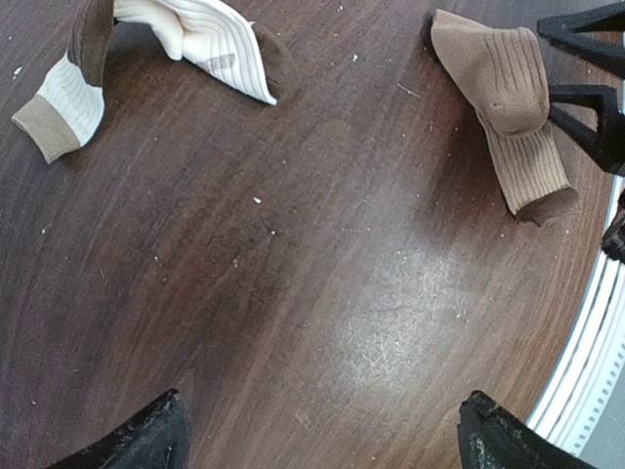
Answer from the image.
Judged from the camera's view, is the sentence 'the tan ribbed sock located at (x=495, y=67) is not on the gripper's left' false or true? true
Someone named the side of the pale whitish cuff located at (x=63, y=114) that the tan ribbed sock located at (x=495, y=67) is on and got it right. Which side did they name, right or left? right
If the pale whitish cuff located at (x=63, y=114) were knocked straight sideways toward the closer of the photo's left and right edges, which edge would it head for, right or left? left
